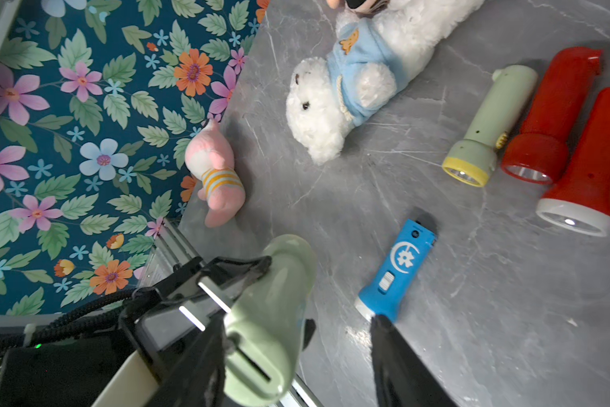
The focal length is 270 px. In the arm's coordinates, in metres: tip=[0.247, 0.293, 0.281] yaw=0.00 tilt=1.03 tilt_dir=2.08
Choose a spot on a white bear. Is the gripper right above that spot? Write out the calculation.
White bear: at (341, 87)
Where the gripper would land: (451, 305)
Error right in the image ≈ -0.064 m
Error up in the image ≈ 0.240 m
Image right, in the arm's axes = (cos(yaw), sin(yaw)) = (cos(0.00), sin(0.00)) = (1.000, 0.000)
Image up, in the arm's axes = (-sin(yaw), cos(yaw)) = (0.000, 1.000)
Move = error right · image right + error up · image up = -0.064 · (1.000, 0.000) + 0.240 · (0.000, 1.000) = (-0.064, 0.240) m
Goal = tip + move = (0.247, 0.293) + (-0.064, 0.240) = (0.183, 0.533) m
Distance to move = √((-0.064)² + 0.240²) = 0.248 m
Lined up (within 0.02 m)? 0.248 ≥ 0.02, so no
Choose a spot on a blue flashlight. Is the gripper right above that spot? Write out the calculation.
Blue flashlight: at (379, 299)
Where the gripper would land: (451, 305)
Error right in the image ≈ -0.061 m
Error up in the image ≈ 0.005 m
Image right, in the arm's axes = (cos(yaw), sin(yaw)) = (cos(0.00), sin(0.00)) = (1.000, 0.000)
Image up, in the arm's axes = (-sin(yaw), cos(yaw)) = (0.000, 1.000)
Move = error right · image right + error up · image up = -0.061 · (1.000, 0.000) + 0.005 · (0.000, 1.000) = (-0.061, 0.005) m
Goal = tip + move = (0.247, 0.293) + (-0.061, 0.005) = (0.186, 0.298) m
Distance to move = √((-0.061)² + 0.005²) = 0.061 m
Lined up (within 0.02 m)? 0.061 ≥ 0.02, so no
